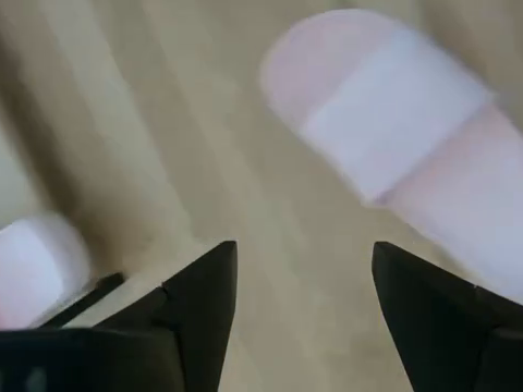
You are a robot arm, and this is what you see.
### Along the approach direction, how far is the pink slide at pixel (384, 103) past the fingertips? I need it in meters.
about 0.126 meters

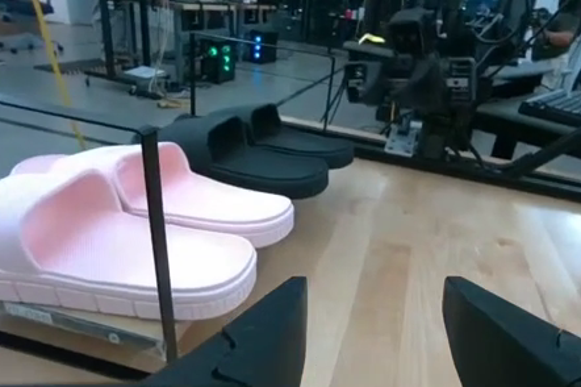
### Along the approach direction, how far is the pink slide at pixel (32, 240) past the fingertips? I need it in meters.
about 0.146 meters

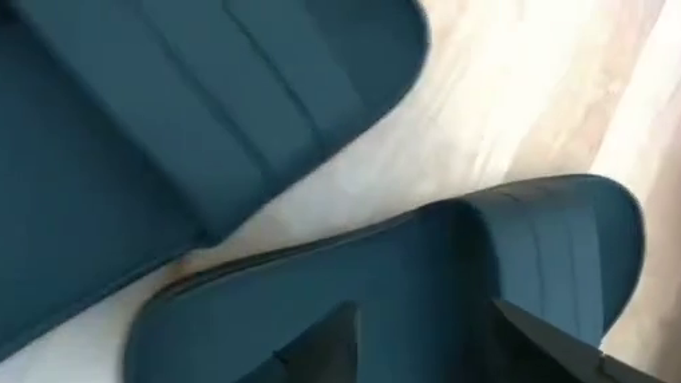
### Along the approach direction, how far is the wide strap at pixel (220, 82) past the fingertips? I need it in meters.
about 0.043 meters

